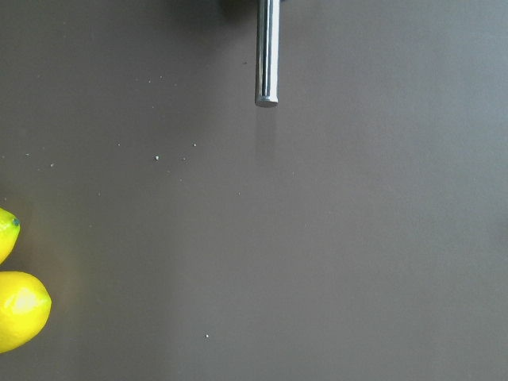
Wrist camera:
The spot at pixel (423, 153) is 0cm above the table.
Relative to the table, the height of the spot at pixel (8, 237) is 3cm.
